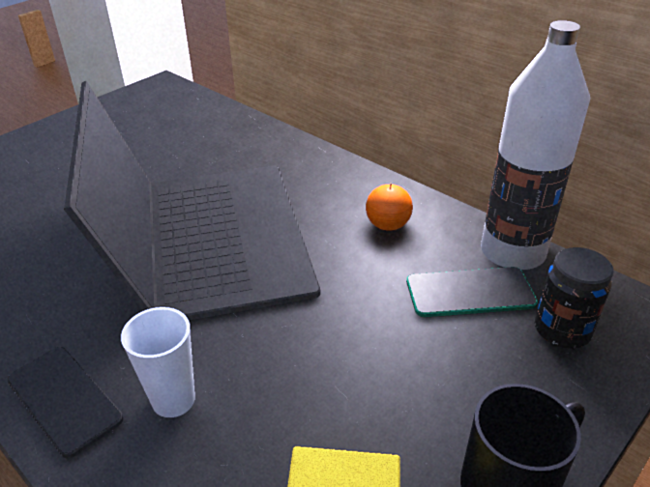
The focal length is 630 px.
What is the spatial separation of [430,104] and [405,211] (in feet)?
1.194

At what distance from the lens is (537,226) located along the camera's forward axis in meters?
0.803

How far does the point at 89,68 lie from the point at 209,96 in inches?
33.27

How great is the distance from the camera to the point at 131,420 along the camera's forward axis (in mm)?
667

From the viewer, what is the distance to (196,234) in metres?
0.895

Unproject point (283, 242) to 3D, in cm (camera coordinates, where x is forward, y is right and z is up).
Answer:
(88.0, -5.8, 0.2)

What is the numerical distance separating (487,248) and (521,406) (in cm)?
30.9

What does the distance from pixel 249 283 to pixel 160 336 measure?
0.176 meters

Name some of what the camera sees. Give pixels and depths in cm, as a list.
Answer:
- cup [164, 368]: 60.9 cm
- jar [574, 297]: 68.7 cm
- phone [470, 292]: 80.4 cm
- laptop [185, 227]: 90.9 cm

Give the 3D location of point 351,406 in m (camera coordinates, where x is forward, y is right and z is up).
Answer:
(0.680, 0.028, -0.176)

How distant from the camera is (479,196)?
47.04 inches

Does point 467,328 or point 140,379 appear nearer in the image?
point 140,379

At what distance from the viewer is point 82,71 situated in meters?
1.952

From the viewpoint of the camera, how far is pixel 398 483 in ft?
1.862

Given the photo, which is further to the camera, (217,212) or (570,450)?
(217,212)

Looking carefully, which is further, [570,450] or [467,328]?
[467,328]

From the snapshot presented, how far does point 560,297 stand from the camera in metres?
0.699

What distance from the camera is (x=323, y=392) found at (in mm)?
694
